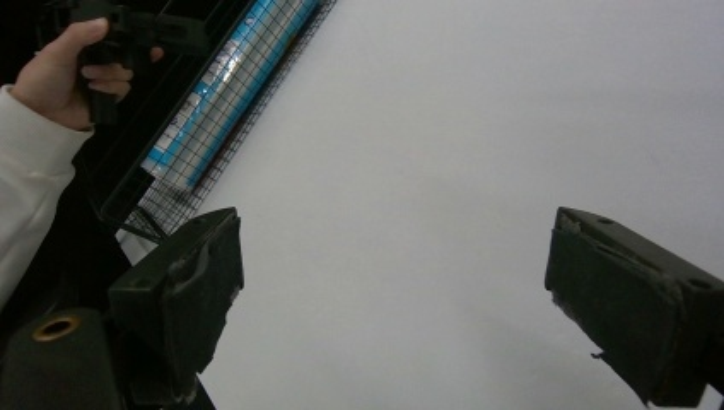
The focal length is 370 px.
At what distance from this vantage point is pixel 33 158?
0.364m

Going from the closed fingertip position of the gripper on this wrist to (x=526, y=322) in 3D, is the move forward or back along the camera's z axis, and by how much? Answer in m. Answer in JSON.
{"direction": "forward", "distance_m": 0.059}

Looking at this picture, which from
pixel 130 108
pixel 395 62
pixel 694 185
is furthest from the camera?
pixel 130 108

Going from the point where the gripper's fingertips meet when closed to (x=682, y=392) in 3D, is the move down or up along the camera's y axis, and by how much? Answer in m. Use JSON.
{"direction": "down", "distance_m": 0.024}

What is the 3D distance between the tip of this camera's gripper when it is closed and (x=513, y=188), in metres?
0.122

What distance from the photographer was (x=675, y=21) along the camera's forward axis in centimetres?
19.9

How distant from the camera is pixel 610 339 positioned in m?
0.072

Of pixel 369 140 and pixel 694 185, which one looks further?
pixel 369 140

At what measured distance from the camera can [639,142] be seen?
0.180m

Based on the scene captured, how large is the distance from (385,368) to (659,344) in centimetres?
15.9

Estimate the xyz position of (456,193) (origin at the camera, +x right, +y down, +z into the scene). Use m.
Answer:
(0.058, -0.006, 0.226)

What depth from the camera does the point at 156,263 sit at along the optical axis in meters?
0.067

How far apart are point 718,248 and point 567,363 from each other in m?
0.073

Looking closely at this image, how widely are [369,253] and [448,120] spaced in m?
0.107

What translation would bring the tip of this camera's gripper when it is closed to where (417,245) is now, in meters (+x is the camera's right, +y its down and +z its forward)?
(0.025, 0.018, 0.112)

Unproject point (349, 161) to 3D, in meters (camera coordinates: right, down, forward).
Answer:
(-0.010, -0.034, 0.298)

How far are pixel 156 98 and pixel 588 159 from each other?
1.836ft

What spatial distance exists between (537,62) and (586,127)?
64mm

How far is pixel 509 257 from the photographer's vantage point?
7.46 inches

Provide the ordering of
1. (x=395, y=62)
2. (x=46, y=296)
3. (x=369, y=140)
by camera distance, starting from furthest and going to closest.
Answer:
(x=46, y=296), (x=395, y=62), (x=369, y=140)

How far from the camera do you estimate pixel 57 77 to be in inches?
13.56

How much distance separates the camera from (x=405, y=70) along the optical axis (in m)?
0.311

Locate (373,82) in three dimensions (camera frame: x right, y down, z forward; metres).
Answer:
(0.010, -0.108, 0.328)

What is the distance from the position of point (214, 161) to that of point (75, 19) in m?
0.177

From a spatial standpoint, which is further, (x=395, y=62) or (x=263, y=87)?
(x=263, y=87)

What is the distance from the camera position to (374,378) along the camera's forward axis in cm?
20.1

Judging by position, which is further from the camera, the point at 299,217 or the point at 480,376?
the point at 299,217
